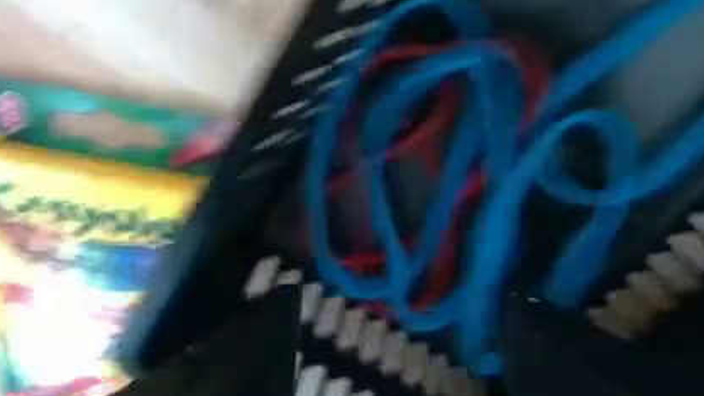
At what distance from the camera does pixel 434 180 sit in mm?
138

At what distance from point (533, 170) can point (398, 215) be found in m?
0.036

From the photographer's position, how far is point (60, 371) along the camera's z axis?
170 millimetres

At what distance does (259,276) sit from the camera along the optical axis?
0.140 m

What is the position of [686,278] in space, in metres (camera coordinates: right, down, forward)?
(0.079, 0.019, 0.130)

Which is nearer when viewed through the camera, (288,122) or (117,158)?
(288,122)

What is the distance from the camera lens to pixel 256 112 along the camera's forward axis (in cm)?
8.1

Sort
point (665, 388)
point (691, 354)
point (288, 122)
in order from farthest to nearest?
point (691, 354)
point (288, 122)
point (665, 388)

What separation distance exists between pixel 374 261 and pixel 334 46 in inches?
2.83

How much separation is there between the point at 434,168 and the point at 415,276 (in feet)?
0.098

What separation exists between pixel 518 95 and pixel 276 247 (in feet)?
0.237

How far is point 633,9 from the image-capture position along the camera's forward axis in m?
0.119

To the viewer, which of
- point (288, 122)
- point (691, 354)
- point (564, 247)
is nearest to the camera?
point (288, 122)

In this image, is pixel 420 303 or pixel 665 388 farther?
pixel 420 303

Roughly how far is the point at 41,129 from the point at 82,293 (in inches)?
1.86

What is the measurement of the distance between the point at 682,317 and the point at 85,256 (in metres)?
0.153

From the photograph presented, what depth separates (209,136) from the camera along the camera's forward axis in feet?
0.464

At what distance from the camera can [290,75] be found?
7.9cm

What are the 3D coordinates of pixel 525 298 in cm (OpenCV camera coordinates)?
(3.0, 1.7, 9.5)

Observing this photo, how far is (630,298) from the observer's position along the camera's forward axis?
0.457ft

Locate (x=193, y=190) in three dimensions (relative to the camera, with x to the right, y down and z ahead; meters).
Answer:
(-0.041, -0.002, 0.141)

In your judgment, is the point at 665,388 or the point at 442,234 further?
the point at 442,234

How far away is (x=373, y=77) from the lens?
4.96 inches
